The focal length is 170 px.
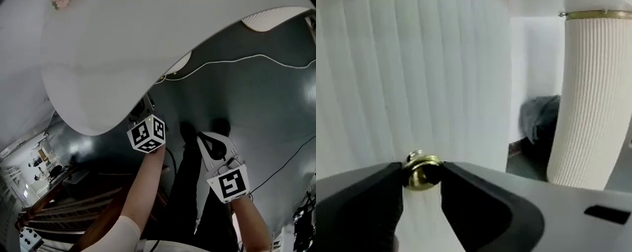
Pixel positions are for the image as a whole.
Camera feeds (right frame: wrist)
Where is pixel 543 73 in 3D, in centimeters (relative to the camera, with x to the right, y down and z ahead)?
(39.1, -26.8, 90.5)

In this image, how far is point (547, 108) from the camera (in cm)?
88.6

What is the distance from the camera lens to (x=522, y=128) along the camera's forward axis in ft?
3.301

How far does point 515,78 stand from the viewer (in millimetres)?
834

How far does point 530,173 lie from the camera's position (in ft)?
3.080

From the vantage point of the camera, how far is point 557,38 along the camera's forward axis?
0.853 meters

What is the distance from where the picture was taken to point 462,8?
0.106 meters

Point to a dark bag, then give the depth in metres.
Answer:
(540,123), 0.892 metres

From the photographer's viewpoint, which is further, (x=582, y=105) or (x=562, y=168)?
(x=562, y=168)

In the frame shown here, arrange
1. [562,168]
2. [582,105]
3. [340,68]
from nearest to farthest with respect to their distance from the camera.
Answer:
[340,68] < [582,105] < [562,168]

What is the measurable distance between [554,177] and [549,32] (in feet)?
2.326

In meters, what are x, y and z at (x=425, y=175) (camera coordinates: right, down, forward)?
(-0.032, 0.035, 0.116)

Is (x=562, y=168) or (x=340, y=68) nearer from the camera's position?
(x=340, y=68)

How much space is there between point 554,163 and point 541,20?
68.5 centimetres

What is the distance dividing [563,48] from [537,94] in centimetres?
30.8

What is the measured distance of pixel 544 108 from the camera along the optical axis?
890 millimetres

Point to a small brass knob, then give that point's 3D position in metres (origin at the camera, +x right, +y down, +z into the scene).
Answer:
(422, 177), at (-0.034, 0.037, 0.115)

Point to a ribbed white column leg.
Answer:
[596, 96]

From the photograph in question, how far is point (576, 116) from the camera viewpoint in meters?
0.647

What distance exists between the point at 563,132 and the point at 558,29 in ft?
1.815
